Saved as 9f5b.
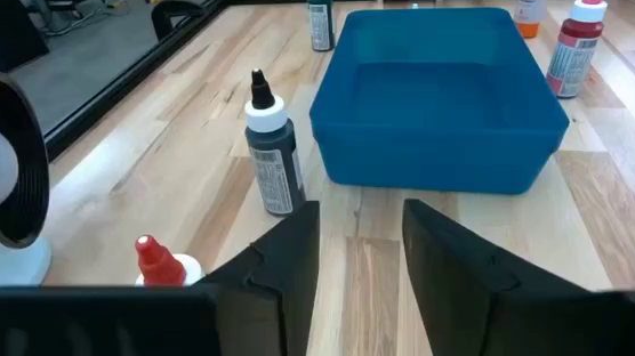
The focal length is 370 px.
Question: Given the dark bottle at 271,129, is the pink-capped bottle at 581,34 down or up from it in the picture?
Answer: up

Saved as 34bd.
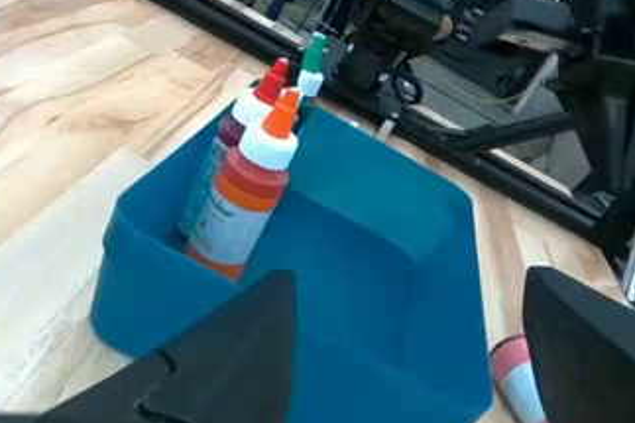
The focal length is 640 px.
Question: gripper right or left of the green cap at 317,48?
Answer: right

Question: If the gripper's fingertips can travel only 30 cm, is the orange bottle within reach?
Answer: Yes.

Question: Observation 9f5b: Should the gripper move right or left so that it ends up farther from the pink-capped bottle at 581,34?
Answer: left

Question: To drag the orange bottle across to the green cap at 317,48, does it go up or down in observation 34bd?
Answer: up

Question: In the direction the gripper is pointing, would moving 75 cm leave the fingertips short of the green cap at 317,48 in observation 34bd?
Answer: No.

